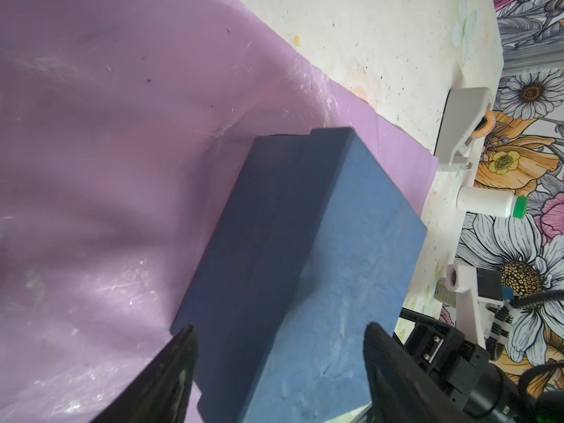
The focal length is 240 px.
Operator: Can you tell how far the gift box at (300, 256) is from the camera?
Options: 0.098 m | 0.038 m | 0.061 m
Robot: 0.098 m
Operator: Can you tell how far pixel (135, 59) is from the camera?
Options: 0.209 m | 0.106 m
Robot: 0.106 m
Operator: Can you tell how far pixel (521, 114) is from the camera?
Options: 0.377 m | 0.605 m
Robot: 0.605 m
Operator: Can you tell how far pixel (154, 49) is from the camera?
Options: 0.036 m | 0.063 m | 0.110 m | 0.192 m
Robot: 0.110 m
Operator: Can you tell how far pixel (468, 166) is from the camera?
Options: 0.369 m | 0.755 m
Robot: 0.369 m
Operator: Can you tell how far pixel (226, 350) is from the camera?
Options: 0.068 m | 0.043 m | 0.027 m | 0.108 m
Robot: 0.108 m
